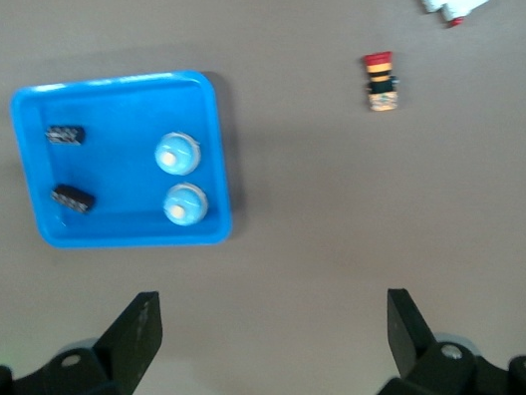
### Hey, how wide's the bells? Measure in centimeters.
6.1 cm

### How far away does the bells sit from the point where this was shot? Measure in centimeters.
55.9 cm

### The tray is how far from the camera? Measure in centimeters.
61.9 cm

